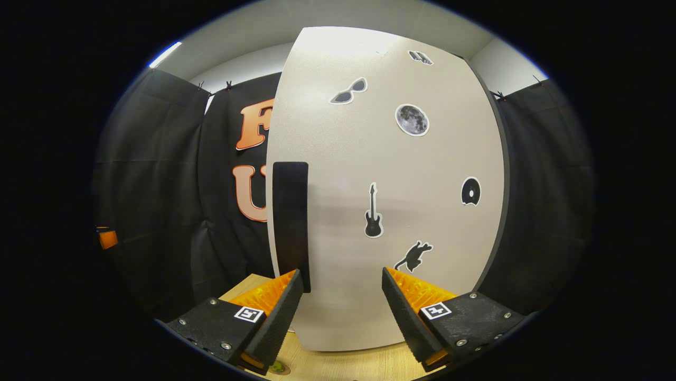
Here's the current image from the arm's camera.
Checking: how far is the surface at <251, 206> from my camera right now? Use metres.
Approximately 0.685 metres
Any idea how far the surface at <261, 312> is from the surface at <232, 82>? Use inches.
Approximately 47.4 inches
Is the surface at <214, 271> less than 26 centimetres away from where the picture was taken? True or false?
False
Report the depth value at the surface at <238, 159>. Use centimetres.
Approximately 68.0 centimetres
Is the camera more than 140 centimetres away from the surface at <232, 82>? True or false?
False
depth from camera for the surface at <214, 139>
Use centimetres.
Approximately 66.3 centimetres
